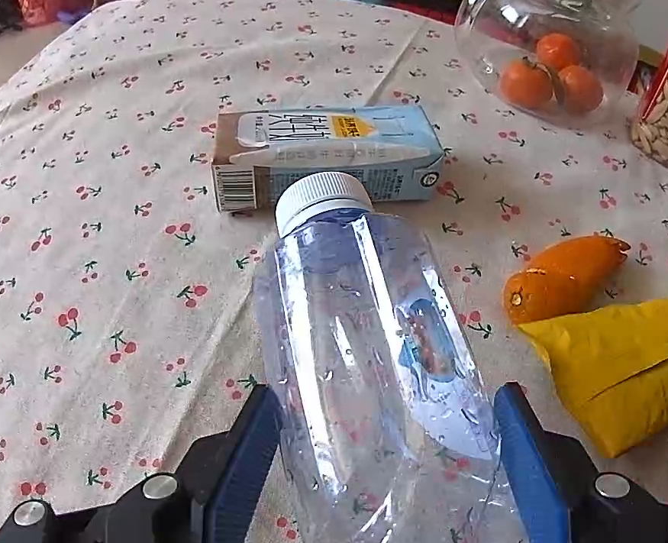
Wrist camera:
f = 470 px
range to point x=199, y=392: 7.5 inches
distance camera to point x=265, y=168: 8.9 inches
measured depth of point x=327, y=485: 4.0 inches
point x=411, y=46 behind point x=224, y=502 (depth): 11.0 inches
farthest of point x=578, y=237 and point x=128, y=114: point x=128, y=114
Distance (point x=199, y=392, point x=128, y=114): 8.6 inches
